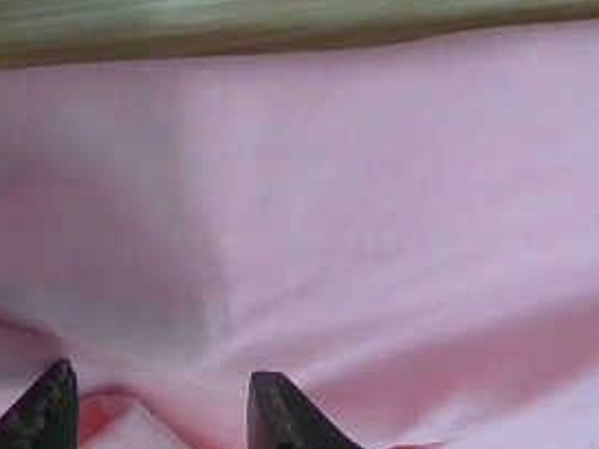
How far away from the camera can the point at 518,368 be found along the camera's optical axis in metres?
0.229

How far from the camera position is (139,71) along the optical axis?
12.4 cm

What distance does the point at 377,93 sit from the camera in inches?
5.90

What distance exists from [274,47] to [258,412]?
0.182 feet

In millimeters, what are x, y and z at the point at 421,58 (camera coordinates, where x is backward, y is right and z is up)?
(-151, 20, 28)

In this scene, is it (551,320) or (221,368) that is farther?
(551,320)

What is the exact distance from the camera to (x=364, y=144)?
0.155 m

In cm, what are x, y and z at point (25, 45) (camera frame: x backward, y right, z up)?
(-11.3, -3.7, 2.4)

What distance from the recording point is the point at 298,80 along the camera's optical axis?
0.140m

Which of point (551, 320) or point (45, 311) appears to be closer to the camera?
point (45, 311)

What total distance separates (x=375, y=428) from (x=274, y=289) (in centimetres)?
6.1

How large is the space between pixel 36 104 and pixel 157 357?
0.059 meters

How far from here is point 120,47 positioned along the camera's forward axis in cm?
12.1

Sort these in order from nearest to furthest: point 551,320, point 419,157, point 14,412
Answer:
point 14,412 < point 419,157 < point 551,320

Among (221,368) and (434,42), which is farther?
(221,368)

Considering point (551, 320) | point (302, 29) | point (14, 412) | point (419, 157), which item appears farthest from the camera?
point (551, 320)

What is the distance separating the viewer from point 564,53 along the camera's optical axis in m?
0.168

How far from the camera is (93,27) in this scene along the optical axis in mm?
117

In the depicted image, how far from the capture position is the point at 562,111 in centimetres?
17.7

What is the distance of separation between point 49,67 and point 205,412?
87 millimetres

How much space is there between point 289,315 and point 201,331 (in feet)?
0.065

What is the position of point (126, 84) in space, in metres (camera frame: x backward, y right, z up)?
(-0.124, -0.025, 0.020)
